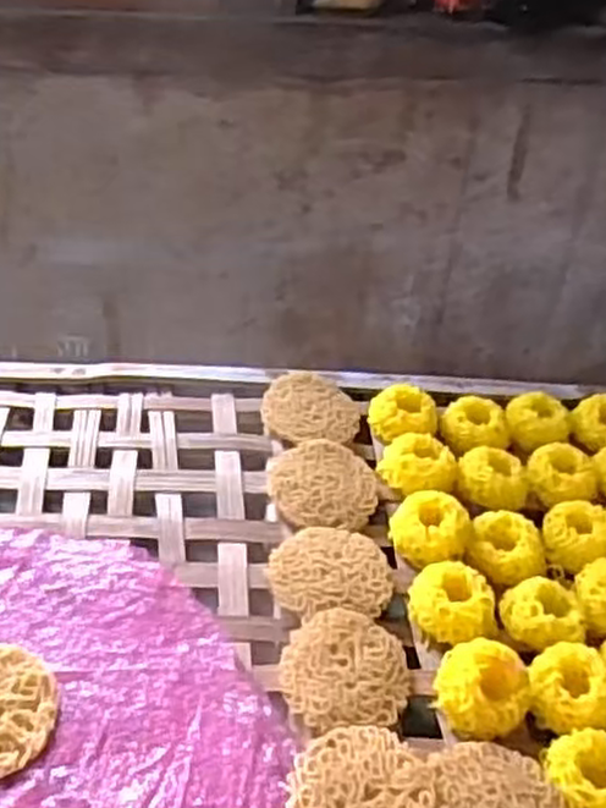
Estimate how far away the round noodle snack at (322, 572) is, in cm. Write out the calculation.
Opposite edges: (265, 572), (393, 572)
Actual span ≈ 8.0 cm
Span in the image = 393 − 265 = 128 px
Focal length ≈ 900 px
Depth = focal length × actual span / span in the image = 900 × 8.0 / 128 = 56.2 cm
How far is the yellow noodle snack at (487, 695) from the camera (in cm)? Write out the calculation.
Opposite edges: (481, 638), (481, 740)
Actual span ≈ 5.7 cm
Span in the image = 740 − 638 = 102 px
Depth = focal length × actual span / span in the image = 900 × 5.7 / 102 = 50.3 cm
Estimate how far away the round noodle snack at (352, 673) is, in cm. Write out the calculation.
Opposite edges: (278, 672), (410, 672)
Actual span ≈ 7.5 cm
Span in the image = 410 − 278 = 132 px
Depth = focal length × actual span / span in the image = 900 × 7.5 / 132 = 51.1 cm
